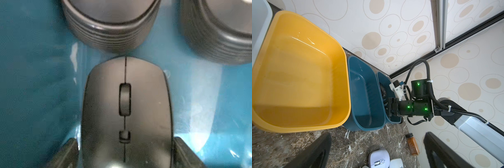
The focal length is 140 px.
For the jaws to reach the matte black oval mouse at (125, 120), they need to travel 0.0in right, 1.1in up and 0.2in back.
